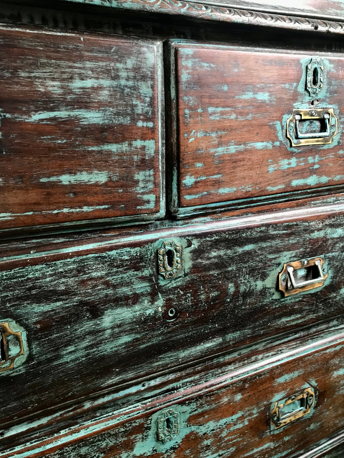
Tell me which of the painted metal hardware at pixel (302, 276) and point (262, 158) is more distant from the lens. The painted metal hardware at pixel (302, 276)
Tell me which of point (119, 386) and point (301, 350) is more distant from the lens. Point (301, 350)
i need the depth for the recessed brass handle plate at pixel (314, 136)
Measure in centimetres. 63.3 centimetres
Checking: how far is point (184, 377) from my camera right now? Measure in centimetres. 62.8 centimetres
